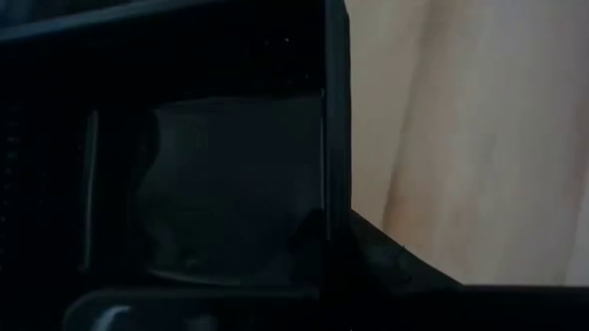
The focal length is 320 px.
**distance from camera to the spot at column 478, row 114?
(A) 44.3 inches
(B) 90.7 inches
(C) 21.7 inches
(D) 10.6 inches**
D

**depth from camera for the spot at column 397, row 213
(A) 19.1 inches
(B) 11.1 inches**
B

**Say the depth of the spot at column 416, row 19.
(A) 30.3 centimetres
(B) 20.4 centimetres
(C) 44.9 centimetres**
A

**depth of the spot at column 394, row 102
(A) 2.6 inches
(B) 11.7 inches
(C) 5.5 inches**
B

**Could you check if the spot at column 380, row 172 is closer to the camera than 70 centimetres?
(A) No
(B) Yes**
B

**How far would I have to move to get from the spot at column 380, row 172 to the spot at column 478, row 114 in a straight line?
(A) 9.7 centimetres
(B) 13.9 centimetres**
A

